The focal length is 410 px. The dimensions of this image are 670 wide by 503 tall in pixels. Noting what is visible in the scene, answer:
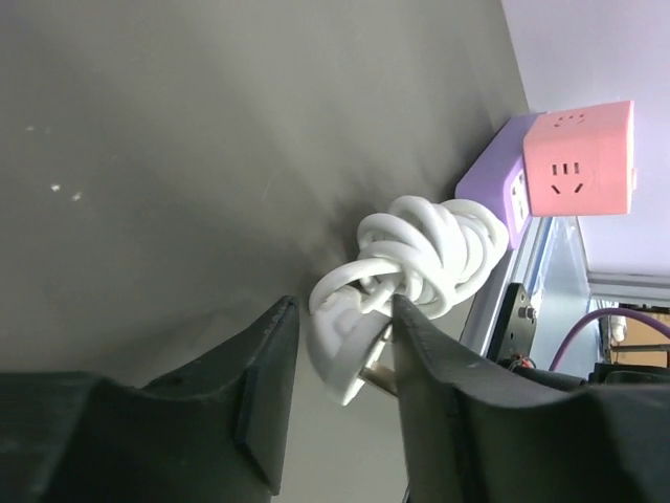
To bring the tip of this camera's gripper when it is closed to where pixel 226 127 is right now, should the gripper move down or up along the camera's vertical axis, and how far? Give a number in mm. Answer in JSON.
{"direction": "up", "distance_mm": 63}

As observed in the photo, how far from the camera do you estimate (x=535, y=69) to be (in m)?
0.418

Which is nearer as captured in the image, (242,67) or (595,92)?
(242,67)

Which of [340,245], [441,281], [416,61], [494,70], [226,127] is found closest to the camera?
[226,127]

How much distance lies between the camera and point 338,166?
189 millimetres

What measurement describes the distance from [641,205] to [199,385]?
0.578 m

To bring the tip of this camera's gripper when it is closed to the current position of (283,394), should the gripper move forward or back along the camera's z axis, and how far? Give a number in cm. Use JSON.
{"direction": "back", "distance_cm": 3.8}

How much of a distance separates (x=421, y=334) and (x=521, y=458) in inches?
2.29

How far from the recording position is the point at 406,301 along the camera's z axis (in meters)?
0.138

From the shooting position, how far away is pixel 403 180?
23.2 cm

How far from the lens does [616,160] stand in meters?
0.246

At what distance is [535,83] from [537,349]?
0.923 feet

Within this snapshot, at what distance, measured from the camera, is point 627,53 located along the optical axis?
0.371 metres

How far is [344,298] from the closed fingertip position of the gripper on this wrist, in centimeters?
0.9

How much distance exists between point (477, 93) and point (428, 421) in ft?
0.946

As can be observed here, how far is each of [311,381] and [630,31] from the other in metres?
0.408

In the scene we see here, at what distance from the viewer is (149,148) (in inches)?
4.87

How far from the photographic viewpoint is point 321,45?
17.8 centimetres

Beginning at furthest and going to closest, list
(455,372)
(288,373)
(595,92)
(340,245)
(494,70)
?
(595,92) > (494,70) > (340,245) > (288,373) > (455,372)

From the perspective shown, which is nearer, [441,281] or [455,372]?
[455,372]

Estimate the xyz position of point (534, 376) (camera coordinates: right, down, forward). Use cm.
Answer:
(14.8, 9.5, 30.9)

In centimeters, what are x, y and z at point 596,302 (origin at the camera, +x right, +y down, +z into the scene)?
(39.2, 7.7, 62.0)

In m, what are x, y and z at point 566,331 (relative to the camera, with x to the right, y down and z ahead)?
(0.291, 0.102, 0.522)

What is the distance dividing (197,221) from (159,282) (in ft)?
0.077

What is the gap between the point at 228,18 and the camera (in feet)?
0.468

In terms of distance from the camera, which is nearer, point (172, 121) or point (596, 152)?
point (172, 121)

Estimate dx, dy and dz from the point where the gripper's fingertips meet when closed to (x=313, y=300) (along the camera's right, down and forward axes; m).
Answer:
(-0.011, 0.000, 0.011)
